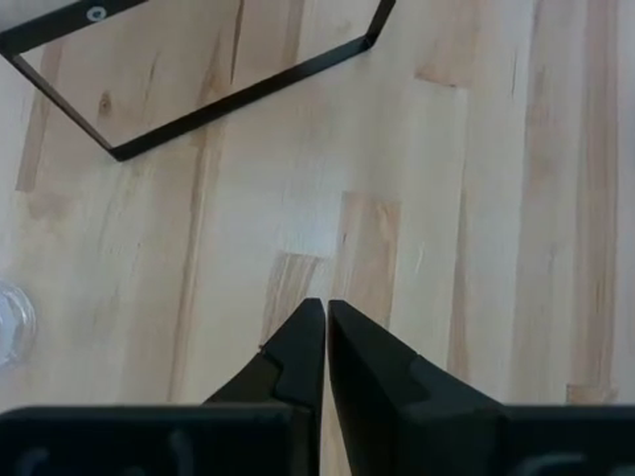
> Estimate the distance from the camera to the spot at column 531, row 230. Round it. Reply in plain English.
The distance from the camera to the spot at column 531, row 230 is 34 centimeters.
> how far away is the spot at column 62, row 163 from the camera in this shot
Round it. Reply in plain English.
The spot at column 62, row 163 is at a depth of 28 centimeters.
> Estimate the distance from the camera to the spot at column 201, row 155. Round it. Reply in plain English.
As far as I can tell, the spot at column 201, row 155 is 30 centimeters from the camera.
